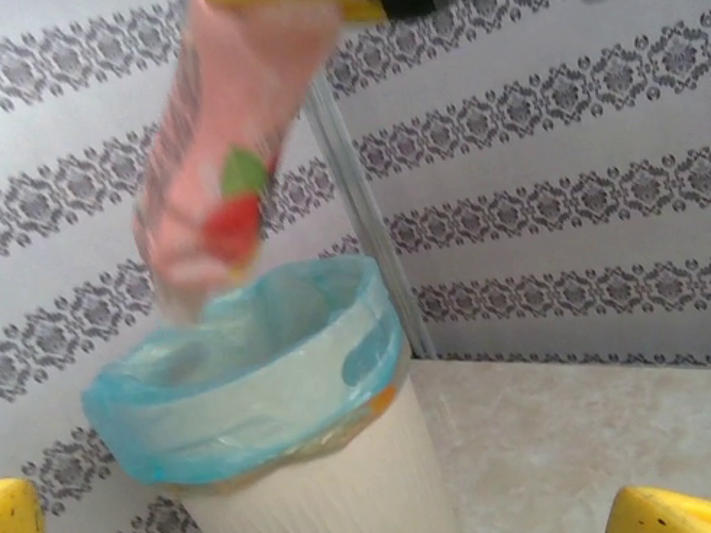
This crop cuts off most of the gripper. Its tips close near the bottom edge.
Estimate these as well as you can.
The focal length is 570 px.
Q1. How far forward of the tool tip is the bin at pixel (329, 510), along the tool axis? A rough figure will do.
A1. Around 10 in

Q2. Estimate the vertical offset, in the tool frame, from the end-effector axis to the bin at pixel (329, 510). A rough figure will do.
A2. 10 in down

